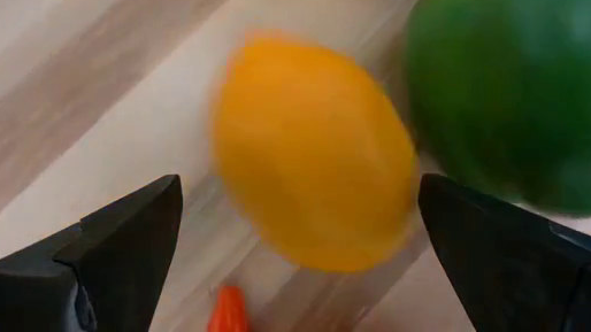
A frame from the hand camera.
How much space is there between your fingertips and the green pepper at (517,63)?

6.7 centimetres

